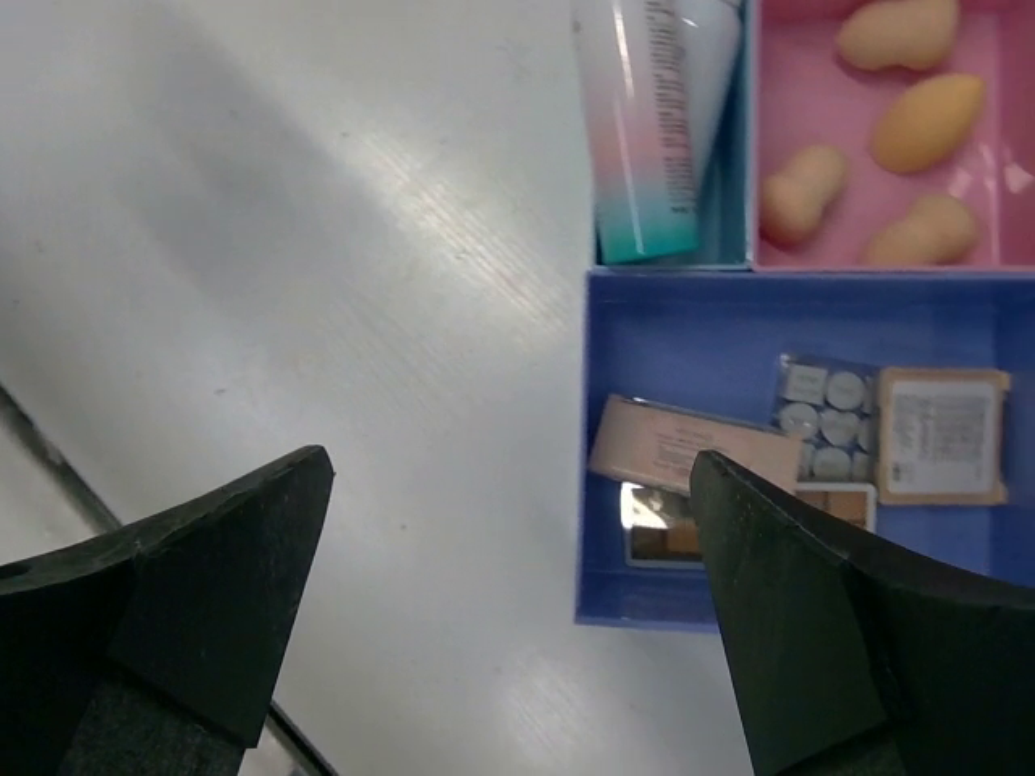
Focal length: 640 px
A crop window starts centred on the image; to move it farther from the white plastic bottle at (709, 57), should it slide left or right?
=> left
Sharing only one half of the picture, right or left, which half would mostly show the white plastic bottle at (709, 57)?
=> right
